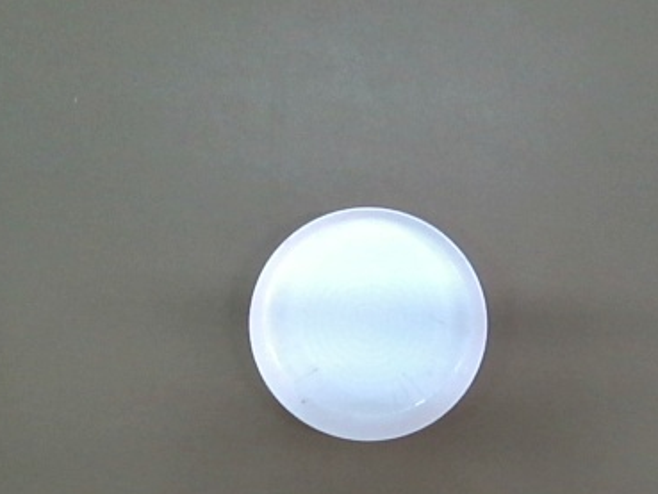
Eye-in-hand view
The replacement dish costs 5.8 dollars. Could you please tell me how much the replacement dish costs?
The replacement dish costs 5.8 dollars.
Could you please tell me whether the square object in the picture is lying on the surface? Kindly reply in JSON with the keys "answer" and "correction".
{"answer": "yes", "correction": "The object on the surface is round, not square."}
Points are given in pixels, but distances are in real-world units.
Please determine how far apart point (607,52) and point (323,341) are. A rough figure will do.
12 inches
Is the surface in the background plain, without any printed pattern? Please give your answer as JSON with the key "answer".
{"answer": "yes"}
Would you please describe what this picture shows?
A shiny, whitish round object that looks like a plate or lid sits on a plain grey-brown surface.
